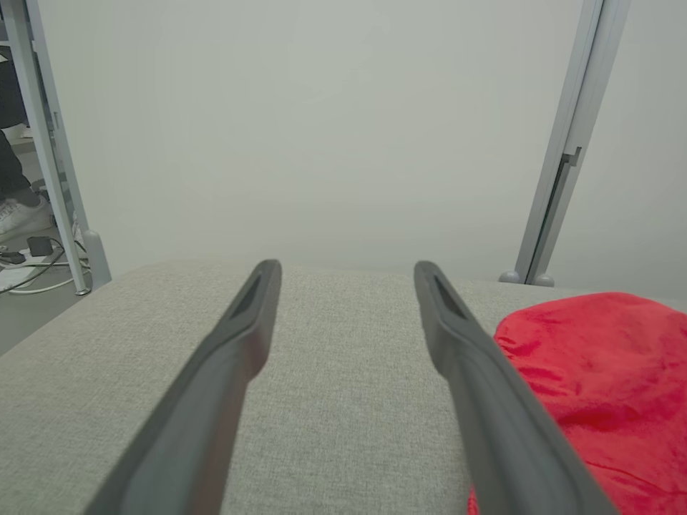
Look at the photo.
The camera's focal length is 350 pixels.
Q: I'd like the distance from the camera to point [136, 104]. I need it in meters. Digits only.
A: 0.705
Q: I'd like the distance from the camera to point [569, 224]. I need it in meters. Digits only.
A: 0.674
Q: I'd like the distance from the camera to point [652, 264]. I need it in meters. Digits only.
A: 0.680
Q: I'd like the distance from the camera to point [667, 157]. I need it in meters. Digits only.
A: 0.590
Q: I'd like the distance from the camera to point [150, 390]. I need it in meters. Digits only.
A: 0.273
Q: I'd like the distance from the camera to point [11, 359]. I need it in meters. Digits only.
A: 0.318
